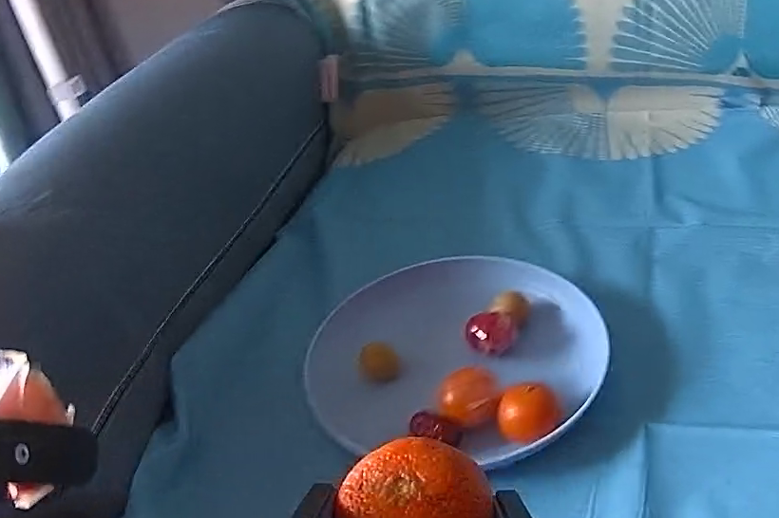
Question: What would you say the width of the small orange fruit located at x=467, y=394 is? Measure in m.
Answer: about 0.036 meters

Question: Depth of the small orange fruit located at x=467, y=394 from the viewer? Measure in m.
Answer: about 0.419 meters

